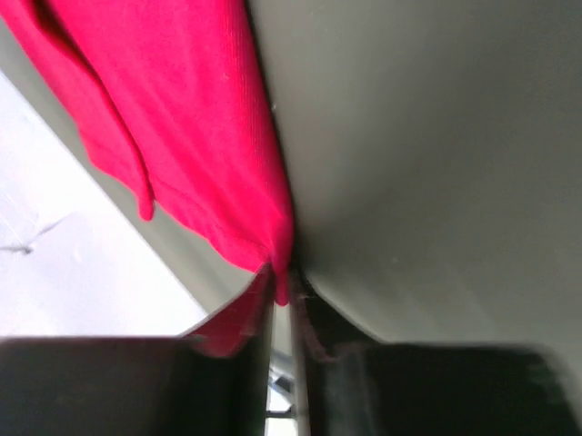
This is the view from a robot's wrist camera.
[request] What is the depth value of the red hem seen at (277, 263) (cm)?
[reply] 13.7 centimeters or so.
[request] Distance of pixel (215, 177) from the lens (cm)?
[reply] The camera is 14.0 centimeters from pixel (215, 177).
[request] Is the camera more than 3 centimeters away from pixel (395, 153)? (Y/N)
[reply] Y
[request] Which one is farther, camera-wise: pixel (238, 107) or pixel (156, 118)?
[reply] Pixel (156, 118) is farther.
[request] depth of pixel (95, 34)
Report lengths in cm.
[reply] Roughly 13.5 centimeters from the viewpoint.
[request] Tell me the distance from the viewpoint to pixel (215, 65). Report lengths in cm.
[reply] It's 9.1 centimeters away.
